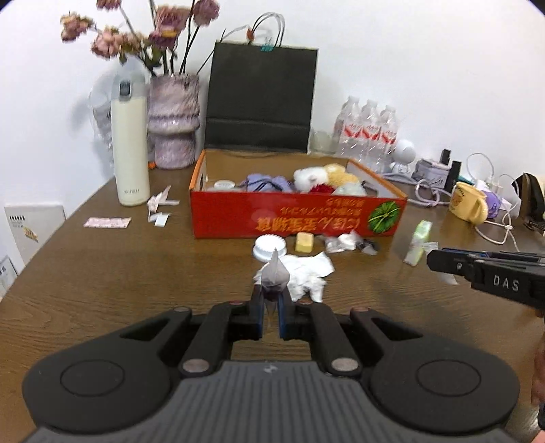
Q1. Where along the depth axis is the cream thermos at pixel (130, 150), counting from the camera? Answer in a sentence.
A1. From where the picture was taken, the cream thermos at pixel (130, 150) is about 36.2 cm away.

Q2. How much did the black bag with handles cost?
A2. The photo can't show what the black bag cost.

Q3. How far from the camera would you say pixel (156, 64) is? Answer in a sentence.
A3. Pixel (156, 64) is at a depth of 45.3 cm.

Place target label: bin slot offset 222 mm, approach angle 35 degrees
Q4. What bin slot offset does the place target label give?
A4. The label gives a bin slot offset of 222 mm.

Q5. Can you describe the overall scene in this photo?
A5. A dark brown wooden table holds an open red box filled with assorted items, with small objects and crumpled white material scattered in front of it. Behind and beside the box are a black bag, a vase of flowers, a tall cream cylinder and some clear bottles. Black gripper parts show at the bottom and right edges.

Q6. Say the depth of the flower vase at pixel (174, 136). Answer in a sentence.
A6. The depth of the flower vase at pixel (174, 136) is 55.9 cm.

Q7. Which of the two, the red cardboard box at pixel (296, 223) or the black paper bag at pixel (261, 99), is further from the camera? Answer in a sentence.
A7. Of the pair the red cardboard box at pixel (296, 223) and the black paper bag at pixel (261, 99), the one farther out is the black paper bag.

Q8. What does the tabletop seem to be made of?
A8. Dark brown wood

